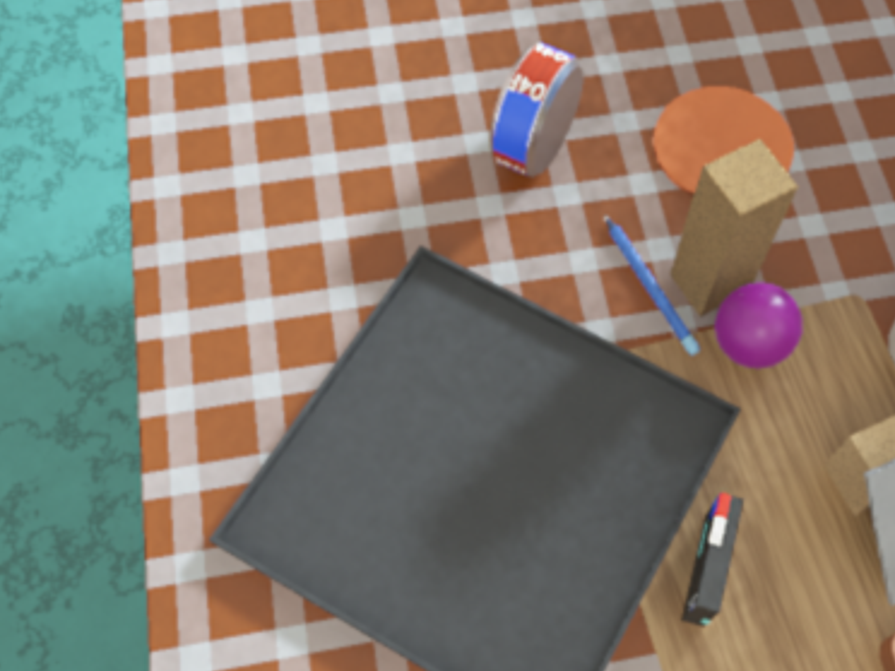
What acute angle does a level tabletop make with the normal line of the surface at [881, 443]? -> 90°
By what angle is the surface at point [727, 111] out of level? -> 0°
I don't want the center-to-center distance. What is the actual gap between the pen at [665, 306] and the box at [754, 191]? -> 0.014 m
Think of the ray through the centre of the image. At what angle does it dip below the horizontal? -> 63°
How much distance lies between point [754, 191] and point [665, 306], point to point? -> 0.122 m
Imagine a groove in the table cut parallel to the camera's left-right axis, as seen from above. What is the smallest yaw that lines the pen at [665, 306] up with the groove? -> 64°
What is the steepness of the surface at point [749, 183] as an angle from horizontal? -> 0°
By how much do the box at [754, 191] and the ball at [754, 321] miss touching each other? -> 0.006 m
